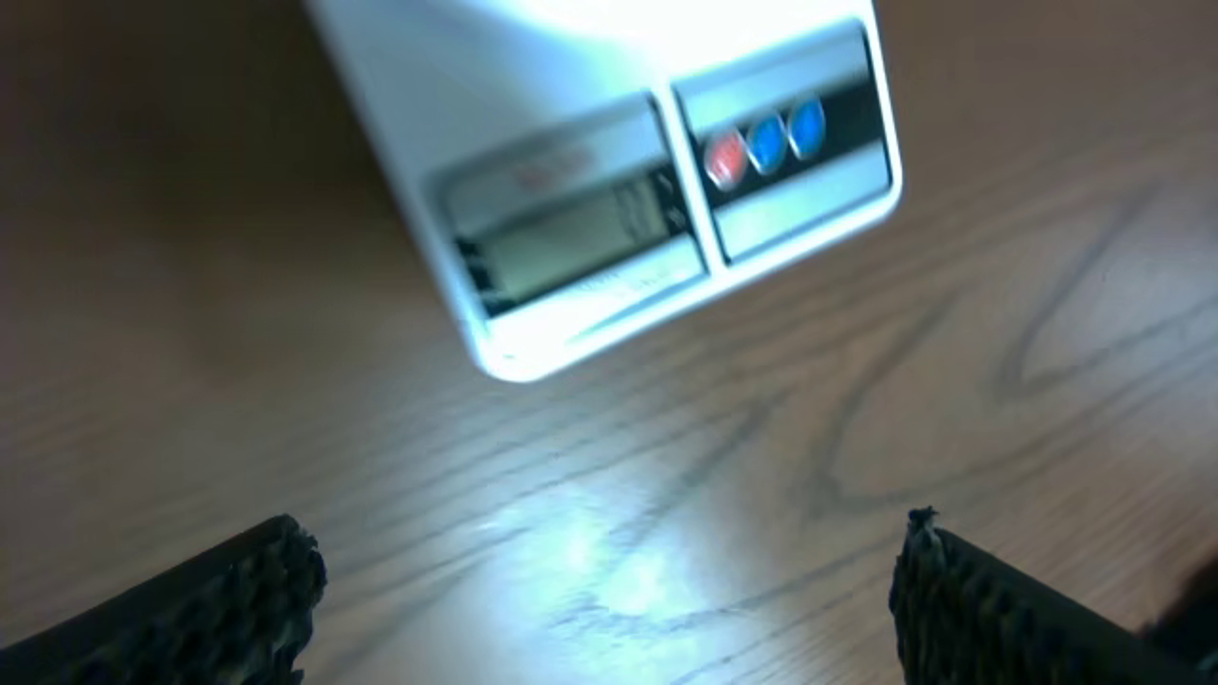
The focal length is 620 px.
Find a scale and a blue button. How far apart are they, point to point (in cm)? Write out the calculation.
Scale: at (636, 145), depth ≈ 17.5 cm
Blue button: at (809, 113), depth ≈ 19.0 cm
Offset across the image ≈ 5.6 cm
Depth offset = 19.0 − 17.5 = 1.5 cm
Distance = √(offset across the image² + depth offset²) = √(5.6² + 1.5²) = 5.8 cm
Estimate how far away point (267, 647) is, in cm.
8.6
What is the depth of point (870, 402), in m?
0.234
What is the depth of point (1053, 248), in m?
0.251
